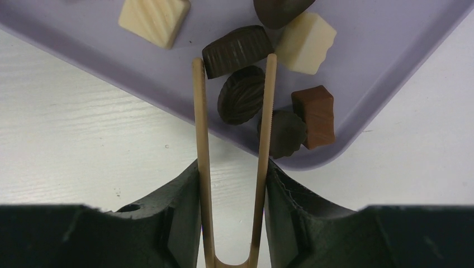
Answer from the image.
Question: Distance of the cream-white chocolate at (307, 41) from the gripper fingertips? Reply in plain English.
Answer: Distance from the claw tips to the cream-white chocolate at (307, 41) is estimated at 3.1 in.

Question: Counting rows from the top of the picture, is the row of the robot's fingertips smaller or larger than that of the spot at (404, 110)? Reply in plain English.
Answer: The row number is larger for the robot's fingertips.

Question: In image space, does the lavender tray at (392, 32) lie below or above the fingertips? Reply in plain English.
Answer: In the photo, the lavender tray at (392, 32) is above the fingertips.

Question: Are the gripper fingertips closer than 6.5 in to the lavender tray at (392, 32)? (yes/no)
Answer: Yes.

